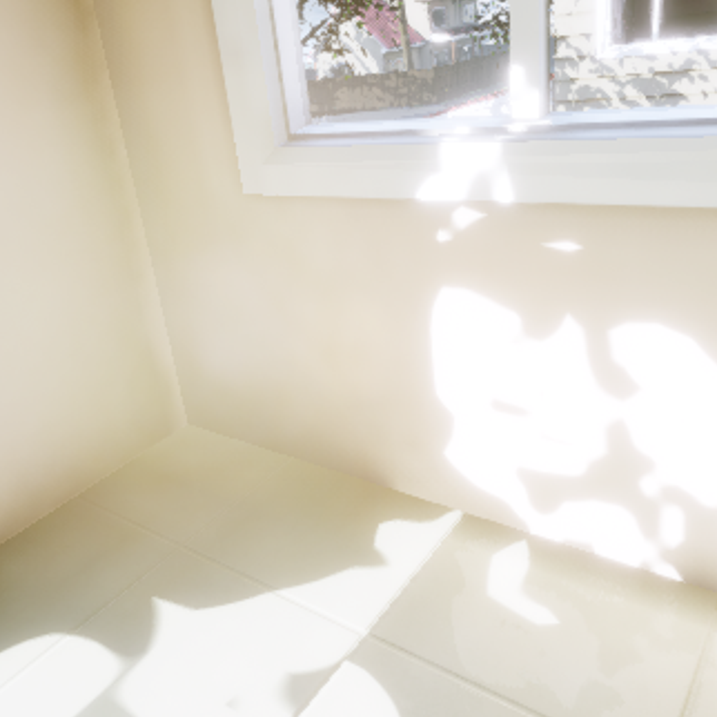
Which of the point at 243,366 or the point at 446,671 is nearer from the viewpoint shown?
the point at 446,671

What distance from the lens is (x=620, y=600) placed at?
52.9 inches

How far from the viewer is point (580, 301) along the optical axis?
1.25 m

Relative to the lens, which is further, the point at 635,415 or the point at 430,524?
the point at 430,524

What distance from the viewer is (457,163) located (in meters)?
1.26

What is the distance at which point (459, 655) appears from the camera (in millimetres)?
1259

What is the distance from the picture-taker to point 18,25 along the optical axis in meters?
1.47

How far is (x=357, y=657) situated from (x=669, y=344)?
0.75m

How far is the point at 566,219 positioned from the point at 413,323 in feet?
1.28

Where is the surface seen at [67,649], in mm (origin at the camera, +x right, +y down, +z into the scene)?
(-558, 551, 1338)

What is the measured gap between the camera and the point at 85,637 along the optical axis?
1361 mm

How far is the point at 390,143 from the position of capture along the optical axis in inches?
52.5

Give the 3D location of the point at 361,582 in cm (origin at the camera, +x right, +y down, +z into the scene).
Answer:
(0, 44, 144)

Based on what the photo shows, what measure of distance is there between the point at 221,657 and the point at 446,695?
403 mm

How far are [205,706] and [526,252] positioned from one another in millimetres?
949

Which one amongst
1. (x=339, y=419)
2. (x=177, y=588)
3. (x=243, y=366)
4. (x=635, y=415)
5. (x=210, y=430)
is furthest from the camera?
(x=210, y=430)

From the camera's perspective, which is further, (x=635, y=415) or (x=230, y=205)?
(x=230, y=205)

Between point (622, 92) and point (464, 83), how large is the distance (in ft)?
137

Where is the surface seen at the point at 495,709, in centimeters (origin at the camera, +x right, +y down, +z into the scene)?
(21, 55, 116)

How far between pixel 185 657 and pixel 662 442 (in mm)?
929

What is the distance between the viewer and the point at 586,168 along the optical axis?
115 centimetres

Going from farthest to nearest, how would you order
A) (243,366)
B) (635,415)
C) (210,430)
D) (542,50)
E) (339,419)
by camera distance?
(210,430)
(243,366)
(339,419)
(635,415)
(542,50)

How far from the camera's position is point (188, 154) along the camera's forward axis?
164 cm
